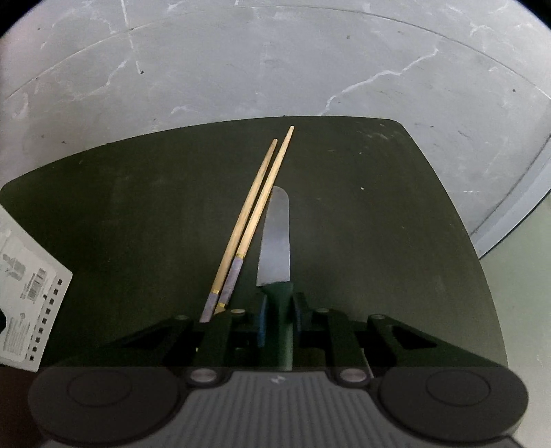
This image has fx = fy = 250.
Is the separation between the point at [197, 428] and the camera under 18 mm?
No

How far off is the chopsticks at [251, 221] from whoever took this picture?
202 mm

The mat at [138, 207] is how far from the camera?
216 mm

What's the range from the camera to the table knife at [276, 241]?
194 mm

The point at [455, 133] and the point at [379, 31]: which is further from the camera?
The point at [455, 133]

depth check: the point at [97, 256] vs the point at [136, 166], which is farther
The point at [136, 166]

